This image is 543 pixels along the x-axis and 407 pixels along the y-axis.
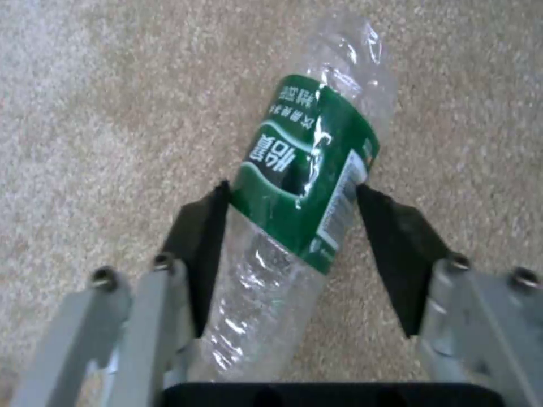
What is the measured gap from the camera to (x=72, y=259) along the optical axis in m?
0.205

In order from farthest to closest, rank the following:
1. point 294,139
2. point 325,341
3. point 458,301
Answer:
point 325,341 → point 294,139 → point 458,301

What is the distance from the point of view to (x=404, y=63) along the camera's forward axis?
0.582 ft

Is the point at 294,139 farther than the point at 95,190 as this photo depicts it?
No

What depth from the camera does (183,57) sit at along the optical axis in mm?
214

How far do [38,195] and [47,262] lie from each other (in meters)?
0.043

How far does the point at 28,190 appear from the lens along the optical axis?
0.732ft

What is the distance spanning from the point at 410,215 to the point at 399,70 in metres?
0.106

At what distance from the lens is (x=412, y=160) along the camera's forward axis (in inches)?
6.59

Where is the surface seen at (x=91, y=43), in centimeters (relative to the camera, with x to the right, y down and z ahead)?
(-15.4, -10.4, 23.3)

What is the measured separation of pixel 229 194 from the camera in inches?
5.38

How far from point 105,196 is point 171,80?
3.27 inches

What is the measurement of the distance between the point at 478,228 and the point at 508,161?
3.4cm

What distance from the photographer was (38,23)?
24.9 centimetres

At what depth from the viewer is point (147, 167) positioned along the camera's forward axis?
205 millimetres

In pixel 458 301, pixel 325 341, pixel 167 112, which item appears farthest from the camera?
pixel 167 112

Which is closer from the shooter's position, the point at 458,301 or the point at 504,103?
the point at 458,301

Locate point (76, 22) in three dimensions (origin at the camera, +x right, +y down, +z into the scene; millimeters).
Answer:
(-171, -120, 240)

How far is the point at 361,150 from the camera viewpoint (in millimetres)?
132

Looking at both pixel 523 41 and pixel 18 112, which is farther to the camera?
pixel 18 112

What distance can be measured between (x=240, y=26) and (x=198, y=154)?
80 mm

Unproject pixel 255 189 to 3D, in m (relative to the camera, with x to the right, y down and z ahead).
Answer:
(-0.007, -0.006, 0.130)

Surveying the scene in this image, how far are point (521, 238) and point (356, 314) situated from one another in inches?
3.64
